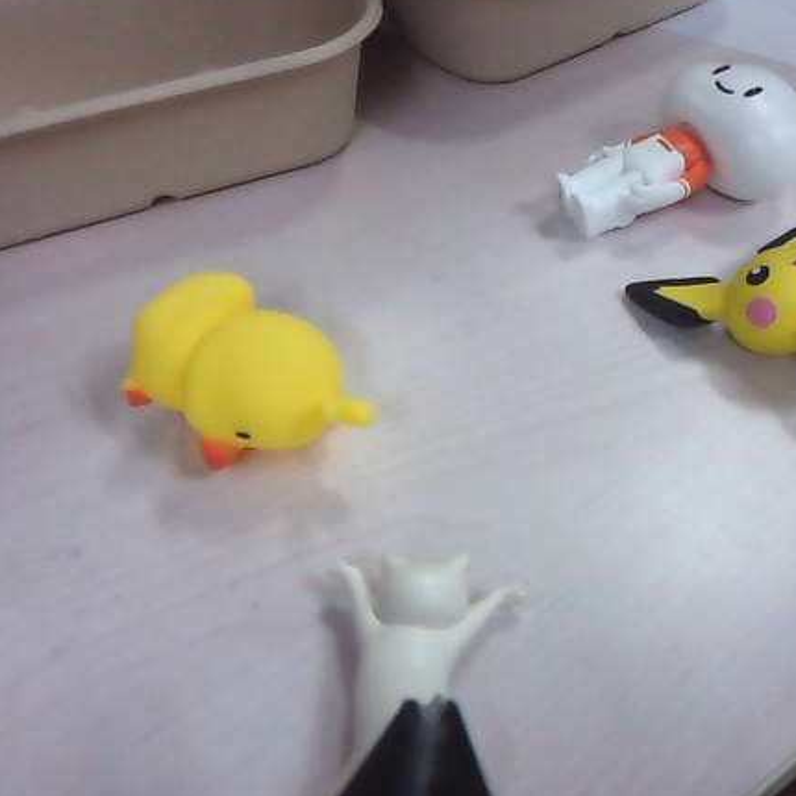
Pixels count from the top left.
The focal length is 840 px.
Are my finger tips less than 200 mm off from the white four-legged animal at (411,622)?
yep
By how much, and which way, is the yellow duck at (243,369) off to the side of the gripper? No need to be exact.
About 54 mm to the left.
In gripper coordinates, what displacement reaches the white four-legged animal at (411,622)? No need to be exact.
Move the gripper 12 mm to the left, 45 mm down and 62 mm forward.
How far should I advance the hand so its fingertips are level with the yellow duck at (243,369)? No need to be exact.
About 106 mm, forward only.
